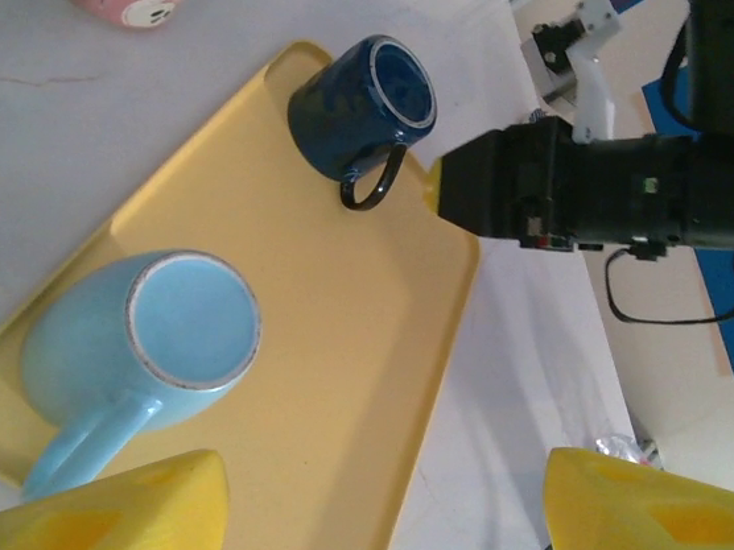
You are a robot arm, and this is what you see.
<question>Report the depth value at the light blue mug located at column 152, row 342. Use cm. Return JSON.</question>
<answer>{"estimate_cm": 19.3}</answer>
<question>Which sits closer to the camera, point column 614, row 356 or point column 33, row 199, in this frame? Return JSON.</question>
<answer>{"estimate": "point column 33, row 199"}</answer>
<question>Compute the depth difference, point column 132, row 20 minus point column 20, row 385. Use cm. Return JSON.</question>
<answer>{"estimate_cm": 7.8}</answer>
